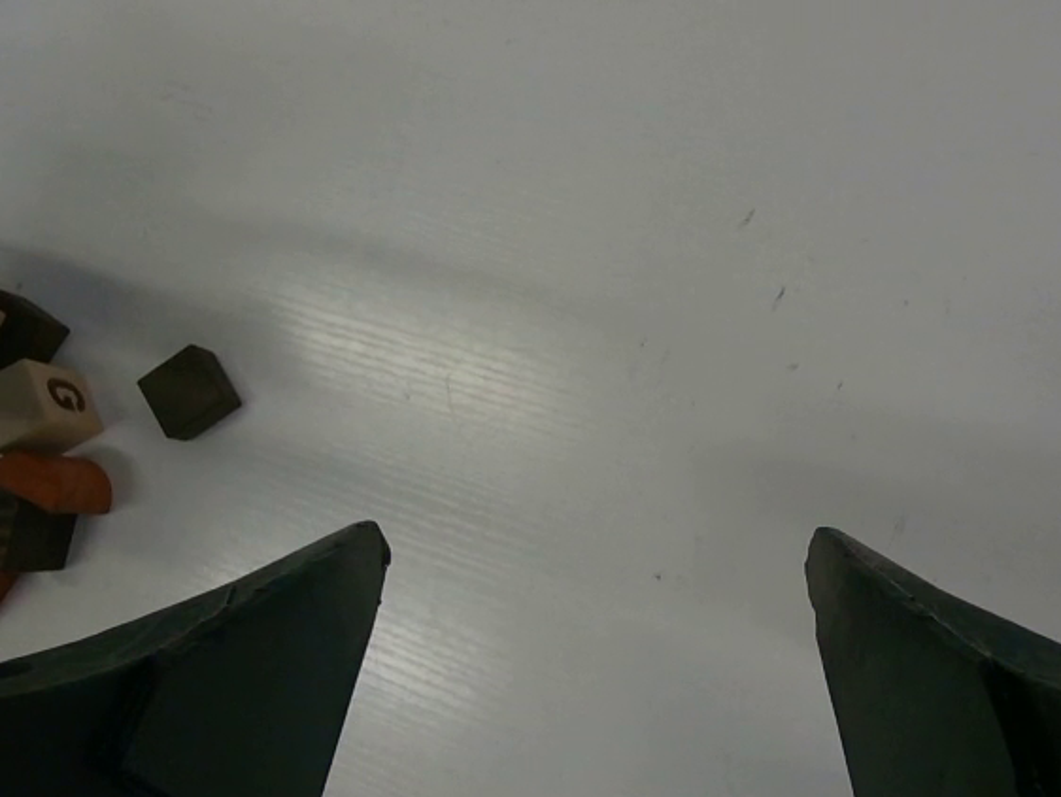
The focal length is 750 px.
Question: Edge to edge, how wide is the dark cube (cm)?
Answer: Approx. 3.4 cm

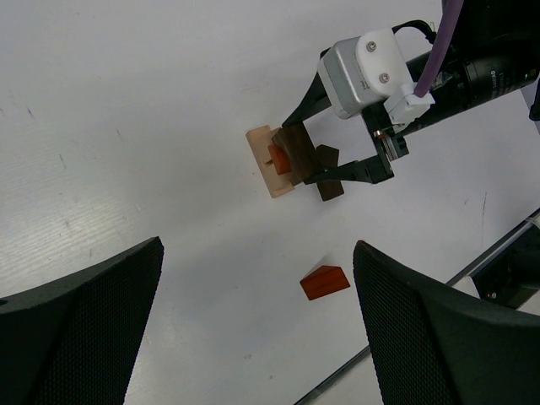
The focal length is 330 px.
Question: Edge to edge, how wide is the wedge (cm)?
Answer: Approx. 3.5 cm

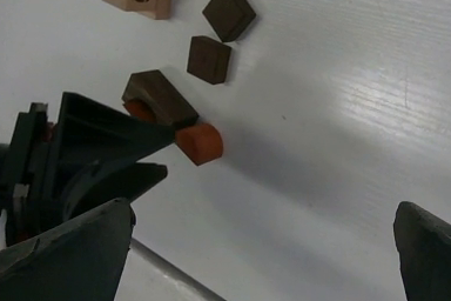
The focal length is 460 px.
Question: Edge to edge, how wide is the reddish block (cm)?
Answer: Approx. 3.3 cm

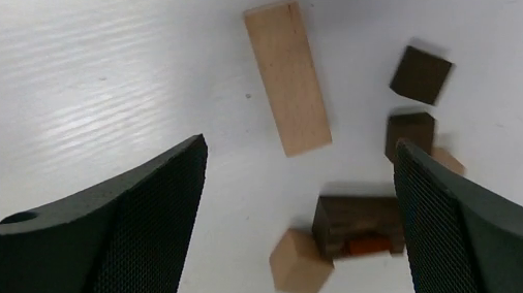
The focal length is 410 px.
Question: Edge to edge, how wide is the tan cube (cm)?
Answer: Approx. 4.1 cm

